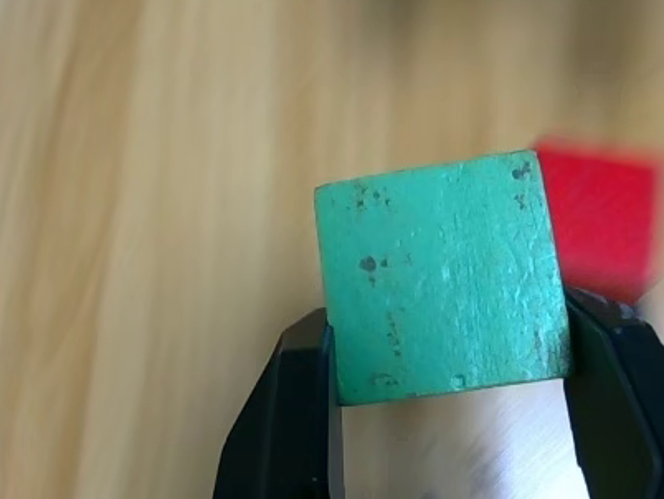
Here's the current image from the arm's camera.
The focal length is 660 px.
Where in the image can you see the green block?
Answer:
(x=441, y=276)
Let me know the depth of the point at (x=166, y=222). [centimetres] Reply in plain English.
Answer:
Roughly 26.1 centimeters from the viewpoint.
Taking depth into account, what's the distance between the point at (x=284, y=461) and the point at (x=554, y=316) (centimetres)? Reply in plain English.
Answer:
The distance is about 5.5 centimeters.
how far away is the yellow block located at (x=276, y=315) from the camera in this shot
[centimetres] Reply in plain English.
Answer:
This image doesn't seem to have a yellow block in it.
